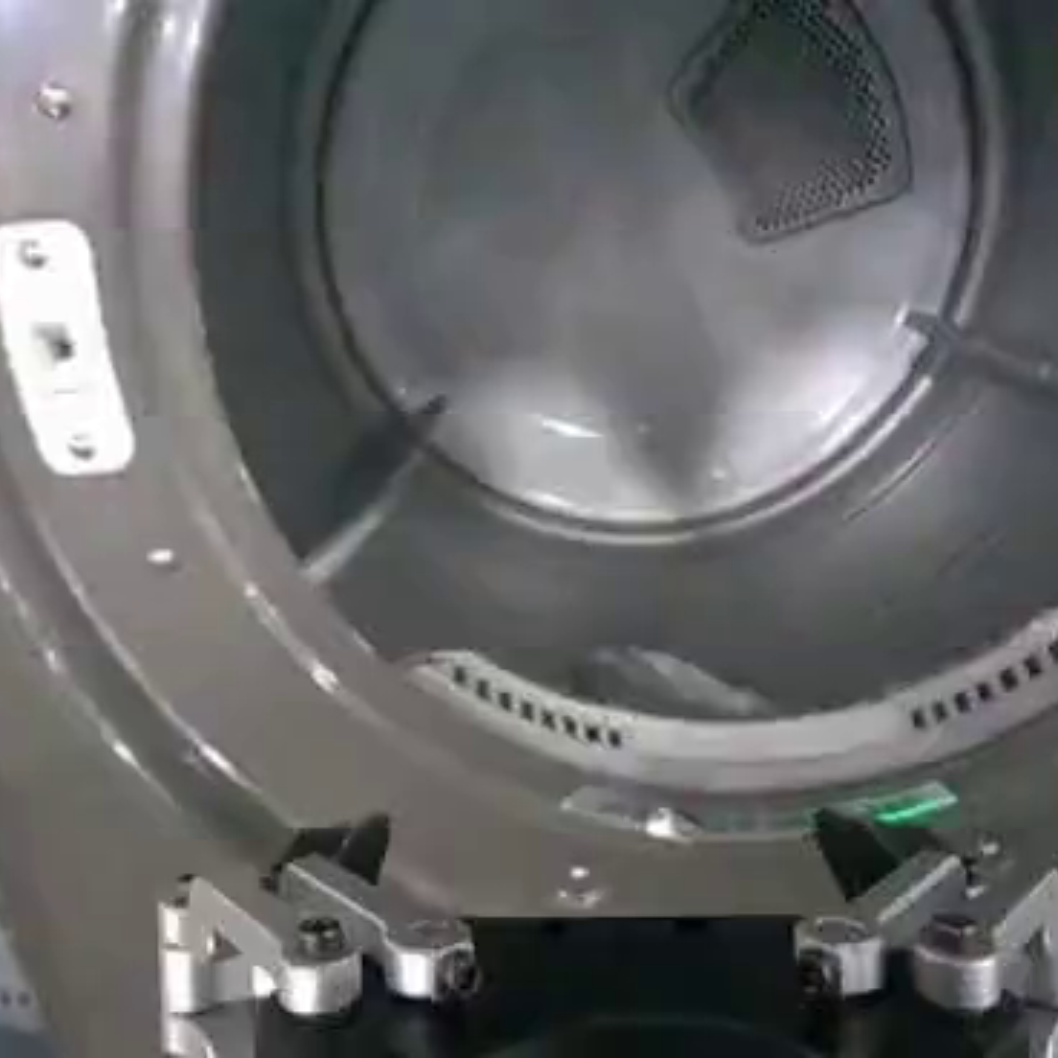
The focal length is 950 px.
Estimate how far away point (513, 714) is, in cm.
2.7
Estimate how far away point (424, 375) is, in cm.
6.7
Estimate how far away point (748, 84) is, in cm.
6.1
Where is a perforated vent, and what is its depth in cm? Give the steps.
Position in the image: (786, 90)
Endpoints: (700, 146), (886, 71)
Apparent size = sqrt((886 - 700)^2 + (146 - 71)^2) = 201 px
Physical size: about 1.2 cm
Distance = focal length * physical size / apparent size = 950 * 1.2 / 201 = 5.7 cm
